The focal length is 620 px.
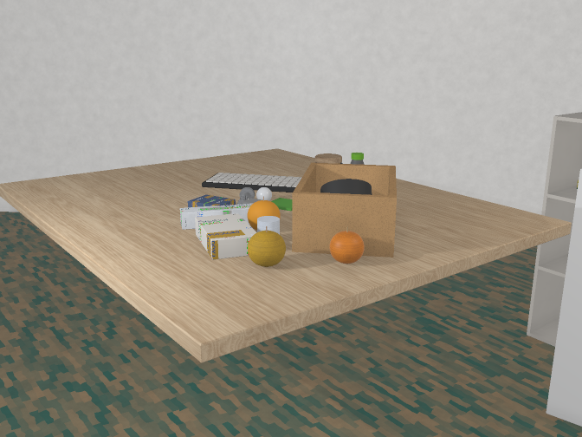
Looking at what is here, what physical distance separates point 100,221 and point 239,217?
341 mm

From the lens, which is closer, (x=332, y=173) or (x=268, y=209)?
(x=268, y=209)

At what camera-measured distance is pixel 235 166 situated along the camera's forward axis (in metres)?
2.012

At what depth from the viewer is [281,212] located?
1490mm

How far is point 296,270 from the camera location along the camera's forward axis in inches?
44.51

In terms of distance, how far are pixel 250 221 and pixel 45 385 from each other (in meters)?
1.462

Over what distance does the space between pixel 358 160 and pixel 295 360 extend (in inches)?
50.54

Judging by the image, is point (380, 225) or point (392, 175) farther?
point (392, 175)

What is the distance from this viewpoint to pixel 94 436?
80.85 inches

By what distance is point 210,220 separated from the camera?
1292mm

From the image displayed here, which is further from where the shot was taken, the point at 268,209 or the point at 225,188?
the point at 225,188

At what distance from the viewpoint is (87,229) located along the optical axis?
53.61 inches

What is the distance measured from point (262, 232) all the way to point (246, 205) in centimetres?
28.5

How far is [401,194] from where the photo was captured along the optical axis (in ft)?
5.458

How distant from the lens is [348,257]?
1.134 metres

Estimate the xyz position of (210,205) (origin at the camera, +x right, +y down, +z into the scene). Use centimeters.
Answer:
(-18.7, -2.9, 144.9)

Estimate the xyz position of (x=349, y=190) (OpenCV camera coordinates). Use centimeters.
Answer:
(11.8, -5.7, 123.4)

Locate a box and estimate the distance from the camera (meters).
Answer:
(223,235), 1.198 meters
